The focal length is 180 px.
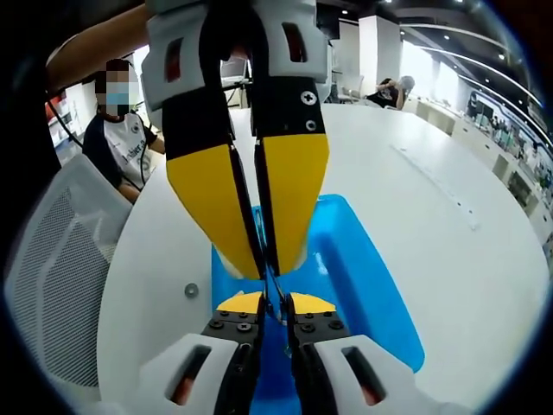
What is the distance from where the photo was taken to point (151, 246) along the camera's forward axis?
0.197m

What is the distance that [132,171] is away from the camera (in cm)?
59.1

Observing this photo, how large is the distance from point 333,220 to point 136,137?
916 millimetres

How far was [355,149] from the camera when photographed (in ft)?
1.156

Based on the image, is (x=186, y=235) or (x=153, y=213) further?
(x=153, y=213)

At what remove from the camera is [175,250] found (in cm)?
19.3

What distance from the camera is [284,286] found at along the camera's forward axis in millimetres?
157

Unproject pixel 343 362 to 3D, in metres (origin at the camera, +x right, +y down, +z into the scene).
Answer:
(0.022, 0.051, 0.043)

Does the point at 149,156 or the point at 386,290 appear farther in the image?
the point at 149,156

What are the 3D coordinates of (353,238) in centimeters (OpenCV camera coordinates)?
(6.5, 2.3, 14.7)

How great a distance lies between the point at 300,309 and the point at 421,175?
358mm

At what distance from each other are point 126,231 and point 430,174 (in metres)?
0.582

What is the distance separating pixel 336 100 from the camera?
2.278m

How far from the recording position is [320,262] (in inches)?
6.80

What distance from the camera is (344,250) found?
163mm

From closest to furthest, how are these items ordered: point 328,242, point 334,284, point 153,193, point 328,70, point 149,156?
1. point 328,70
2. point 334,284
3. point 328,242
4. point 153,193
5. point 149,156

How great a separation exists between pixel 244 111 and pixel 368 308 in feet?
2.392
